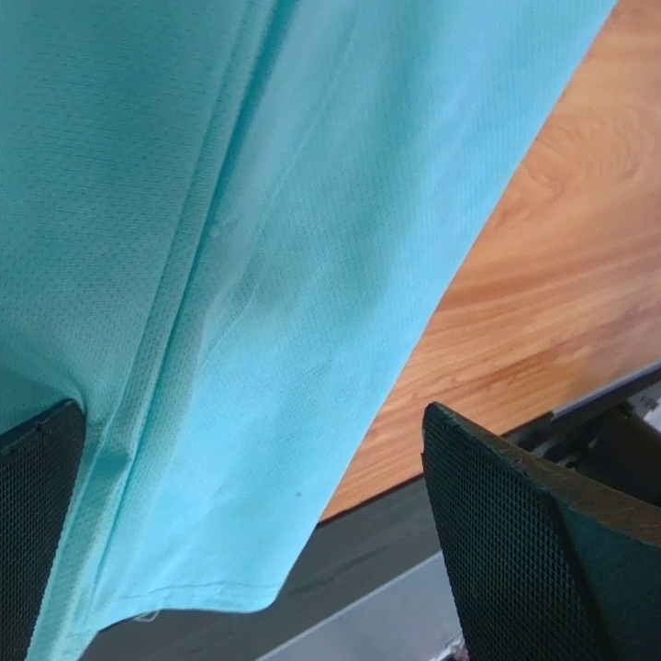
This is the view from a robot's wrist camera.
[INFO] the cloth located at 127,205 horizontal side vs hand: Left.
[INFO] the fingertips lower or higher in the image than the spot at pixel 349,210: Lower.
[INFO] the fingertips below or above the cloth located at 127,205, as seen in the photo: Below.
